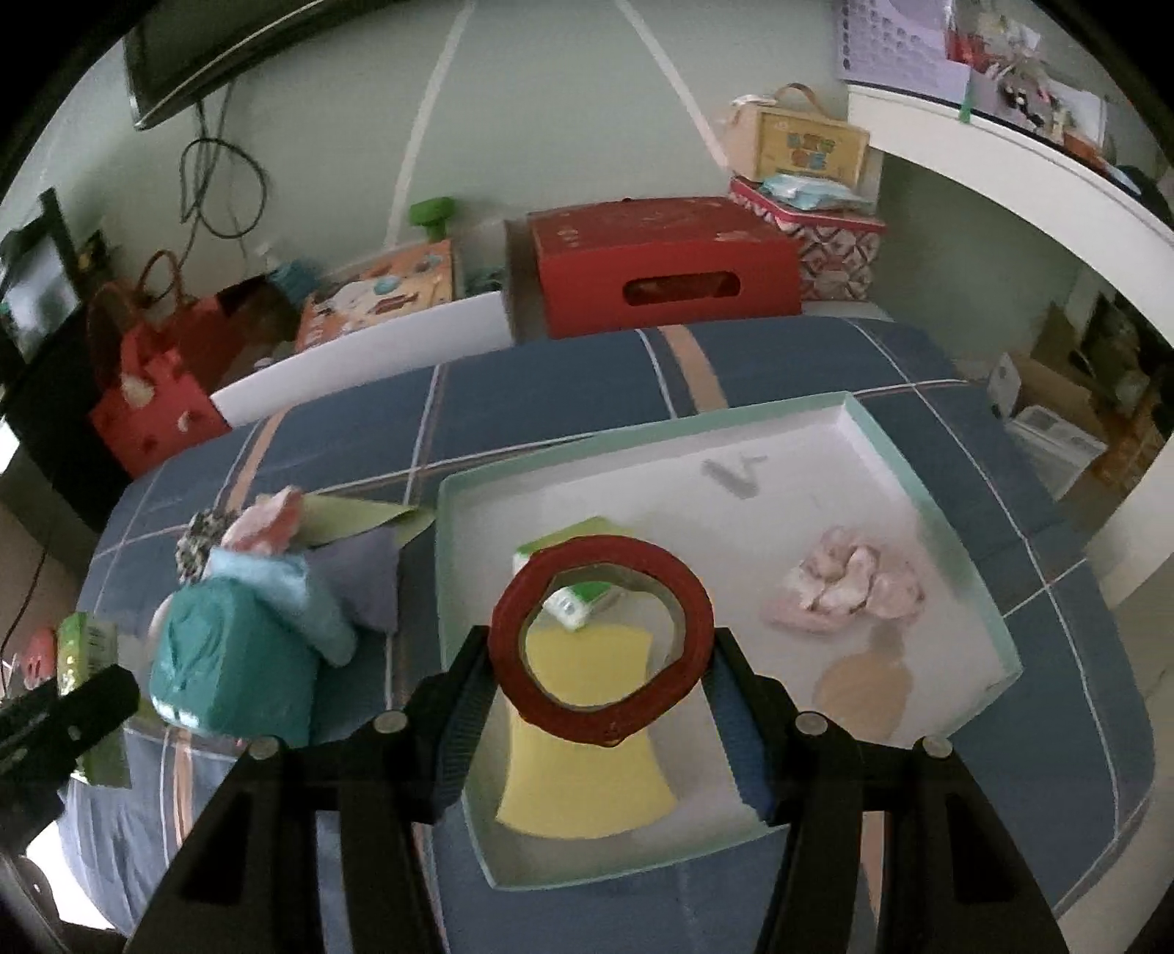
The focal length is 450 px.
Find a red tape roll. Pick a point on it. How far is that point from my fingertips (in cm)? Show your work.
Where the fingertips would meet: at (598, 642), depth ≈ 12.9 cm
Red tape roll: at (596, 726), depth ≈ 9.7 cm
Ahead = object depth − fingertip depth = 9.7 − 12.9 = -3.2 cm
Right of the fingertips ≈ -0.1 cm
Down from the fingertips ≈ 1.2 cm
Total distance = √(ahead² + right² + down²) = √((-3.2)² + (-0.1)² + 1.2²) = 3.4 cm
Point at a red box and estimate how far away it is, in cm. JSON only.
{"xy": [633, 263], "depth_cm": 45.7}
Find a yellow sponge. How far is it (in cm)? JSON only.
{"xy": [564, 789], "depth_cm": 16.3}
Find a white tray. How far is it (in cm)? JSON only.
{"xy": [829, 465], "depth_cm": 28.3}
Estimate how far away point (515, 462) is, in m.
0.273
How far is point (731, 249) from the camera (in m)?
0.458
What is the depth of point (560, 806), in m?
0.159
